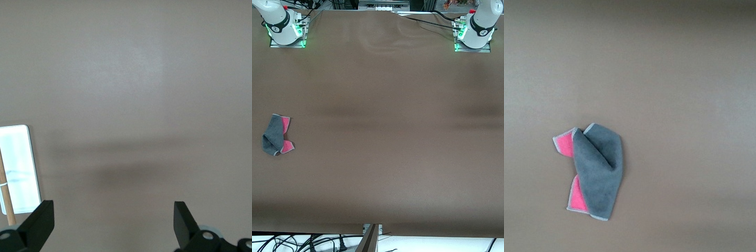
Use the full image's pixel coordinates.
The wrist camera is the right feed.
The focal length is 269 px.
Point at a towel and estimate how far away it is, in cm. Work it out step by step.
Pixel: (592, 173)
Opposite edges: (585, 130), (604, 220)
Span in the image = sqrt((604 - 585)^2 + (220 - 130)^2) = 92 px
Actual span ≈ 20.1 cm
Depth = focal length * actual span / span in the image = 269 * 20.1 / 92 = 58.8 cm
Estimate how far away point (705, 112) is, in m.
0.56
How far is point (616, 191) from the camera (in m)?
0.58
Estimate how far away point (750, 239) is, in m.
0.60
